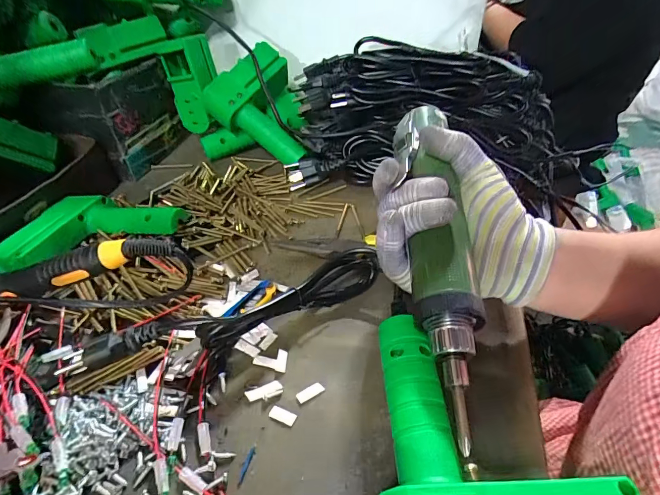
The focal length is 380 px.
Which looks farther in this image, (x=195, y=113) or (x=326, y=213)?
(x=195, y=113)

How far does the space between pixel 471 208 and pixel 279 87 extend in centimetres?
37.2

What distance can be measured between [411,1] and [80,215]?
1.383 ft

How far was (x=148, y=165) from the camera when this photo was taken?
0.498 metres

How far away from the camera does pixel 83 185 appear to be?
0.472m

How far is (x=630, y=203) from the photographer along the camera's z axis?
1.543 meters

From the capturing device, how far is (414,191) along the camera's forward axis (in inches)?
9.96

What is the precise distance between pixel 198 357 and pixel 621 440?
268 millimetres

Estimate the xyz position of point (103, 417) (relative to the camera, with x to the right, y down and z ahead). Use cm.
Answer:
(-15.1, 11.3, 25.2)

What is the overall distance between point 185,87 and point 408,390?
46.3 cm

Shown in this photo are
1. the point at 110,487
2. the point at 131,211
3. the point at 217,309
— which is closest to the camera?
the point at 110,487

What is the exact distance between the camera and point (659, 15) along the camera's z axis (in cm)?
80.5

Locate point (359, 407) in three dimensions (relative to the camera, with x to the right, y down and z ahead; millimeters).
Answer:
(20, 109, 259)

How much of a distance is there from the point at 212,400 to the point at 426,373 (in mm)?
150

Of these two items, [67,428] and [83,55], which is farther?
[83,55]

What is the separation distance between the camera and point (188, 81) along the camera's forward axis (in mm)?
489

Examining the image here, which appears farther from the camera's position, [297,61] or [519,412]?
[297,61]

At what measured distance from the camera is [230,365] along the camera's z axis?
0.287 m

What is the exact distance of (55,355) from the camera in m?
0.282

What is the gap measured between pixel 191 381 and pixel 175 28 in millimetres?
517

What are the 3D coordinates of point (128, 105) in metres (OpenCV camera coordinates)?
(-0.243, -0.171, 0.457)

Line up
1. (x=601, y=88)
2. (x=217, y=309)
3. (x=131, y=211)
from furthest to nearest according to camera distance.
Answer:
(x=601, y=88) → (x=131, y=211) → (x=217, y=309)

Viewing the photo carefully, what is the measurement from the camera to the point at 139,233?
14.69 inches
